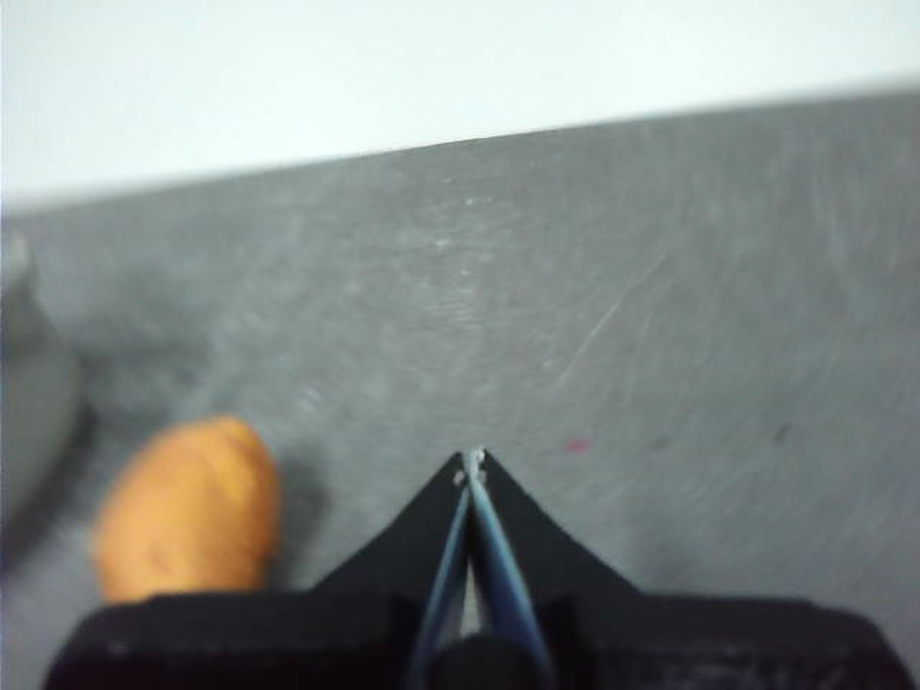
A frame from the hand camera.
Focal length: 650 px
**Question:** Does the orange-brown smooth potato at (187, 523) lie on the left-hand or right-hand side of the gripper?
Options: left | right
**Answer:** left

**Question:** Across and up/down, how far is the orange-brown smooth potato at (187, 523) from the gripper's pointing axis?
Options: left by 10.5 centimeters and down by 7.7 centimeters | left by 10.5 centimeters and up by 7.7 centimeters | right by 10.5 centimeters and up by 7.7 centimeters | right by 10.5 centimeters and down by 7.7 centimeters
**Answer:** left by 10.5 centimeters and down by 7.7 centimeters

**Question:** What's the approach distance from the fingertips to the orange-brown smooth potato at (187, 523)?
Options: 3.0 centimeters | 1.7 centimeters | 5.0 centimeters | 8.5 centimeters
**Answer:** 8.5 centimeters

